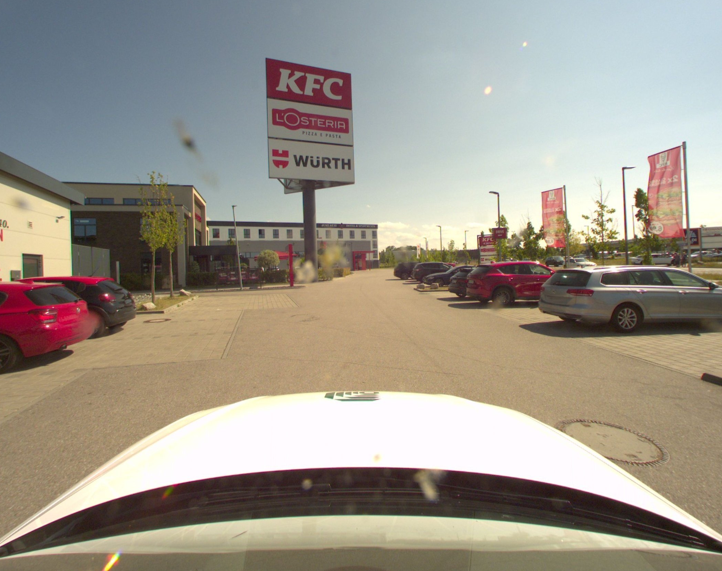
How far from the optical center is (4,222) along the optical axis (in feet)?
39.5

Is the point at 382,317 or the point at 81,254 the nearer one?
the point at 382,317

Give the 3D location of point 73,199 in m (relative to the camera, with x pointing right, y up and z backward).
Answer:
(-14.72, 4.33, -16.14)

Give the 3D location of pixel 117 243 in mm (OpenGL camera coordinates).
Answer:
(-20088, 3397, -26386)

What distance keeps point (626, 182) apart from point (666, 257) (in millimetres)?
28202

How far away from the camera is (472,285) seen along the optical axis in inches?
512

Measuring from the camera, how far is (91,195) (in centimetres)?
2857

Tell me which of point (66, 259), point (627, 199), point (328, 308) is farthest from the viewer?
point (627, 199)

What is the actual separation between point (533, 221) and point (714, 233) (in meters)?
38.7

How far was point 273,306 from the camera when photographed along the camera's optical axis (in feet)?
45.1

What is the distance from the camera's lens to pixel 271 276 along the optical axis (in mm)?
30427

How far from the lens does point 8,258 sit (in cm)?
1235

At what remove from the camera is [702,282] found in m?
7.90

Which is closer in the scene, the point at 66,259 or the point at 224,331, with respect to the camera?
the point at 224,331

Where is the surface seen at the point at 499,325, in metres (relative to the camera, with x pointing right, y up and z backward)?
(3.42, -0.97, -8.54)

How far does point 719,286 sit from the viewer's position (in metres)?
7.93

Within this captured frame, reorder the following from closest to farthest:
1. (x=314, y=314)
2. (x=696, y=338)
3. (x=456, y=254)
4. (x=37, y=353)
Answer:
1. (x=37, y=353)
2. (x=696, y=338)
3. (x=314, y=314)
4. (x=456, y=254)

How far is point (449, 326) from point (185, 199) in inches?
1210

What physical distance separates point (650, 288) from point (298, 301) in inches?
481

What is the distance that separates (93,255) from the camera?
18985 millimetres

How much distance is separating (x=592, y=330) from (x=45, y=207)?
21.3 meters

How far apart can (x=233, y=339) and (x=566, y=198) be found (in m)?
23.1

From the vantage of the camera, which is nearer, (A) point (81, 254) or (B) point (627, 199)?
(A) point (81, 254)
